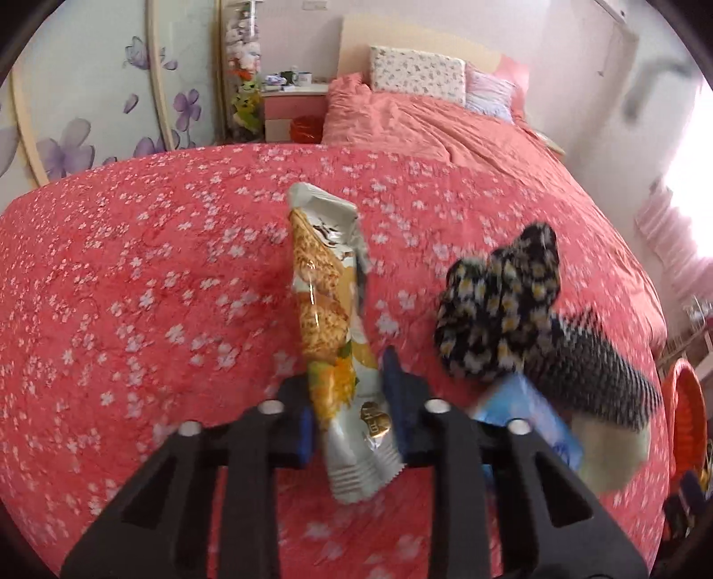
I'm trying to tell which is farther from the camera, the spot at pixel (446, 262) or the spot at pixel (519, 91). The more distant is the spot at pixel (519, 91).
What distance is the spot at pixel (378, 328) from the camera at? Approximately 15.5 centimeters.
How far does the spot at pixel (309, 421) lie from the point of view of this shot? That's 7.7 centimeters.
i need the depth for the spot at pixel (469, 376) About 13.2 centimeters.
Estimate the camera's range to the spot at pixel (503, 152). It's about 106.5 centimeters away.
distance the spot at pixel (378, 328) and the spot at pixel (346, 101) Roughly 137.0 centimeters.
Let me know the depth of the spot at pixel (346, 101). The camera is 112.4 centimeters from the spot at pixel (346, 101).
